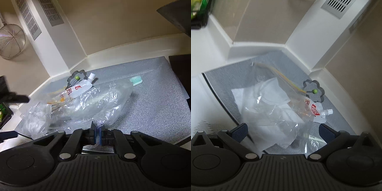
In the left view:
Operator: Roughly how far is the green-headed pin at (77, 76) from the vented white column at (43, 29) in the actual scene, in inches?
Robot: Just about 10.2 in.
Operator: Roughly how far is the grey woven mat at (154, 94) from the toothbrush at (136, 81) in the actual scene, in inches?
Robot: Just about 2.5 in.
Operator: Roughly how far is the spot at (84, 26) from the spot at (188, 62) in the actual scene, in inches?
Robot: Just about 17.0 in.
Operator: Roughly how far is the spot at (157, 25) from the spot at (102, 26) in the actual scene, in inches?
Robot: Just about 8.8 in.
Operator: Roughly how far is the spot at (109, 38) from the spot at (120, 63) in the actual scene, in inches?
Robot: Just about 4.6 in.
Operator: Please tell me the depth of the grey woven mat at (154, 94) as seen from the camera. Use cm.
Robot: About 17.0 cm from the camera.
